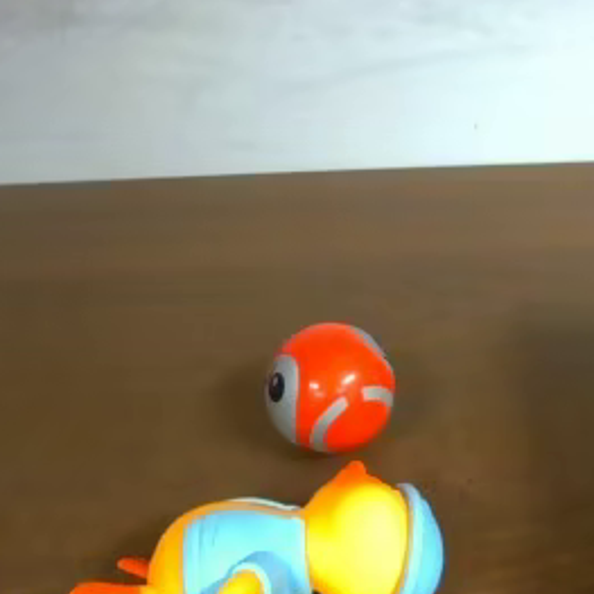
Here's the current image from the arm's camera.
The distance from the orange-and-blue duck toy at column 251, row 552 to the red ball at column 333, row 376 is 95 millimeters.
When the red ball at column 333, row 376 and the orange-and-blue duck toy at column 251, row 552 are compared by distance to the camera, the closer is the orange-and-blue duck toy.
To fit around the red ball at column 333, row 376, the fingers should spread 55 millimeters.
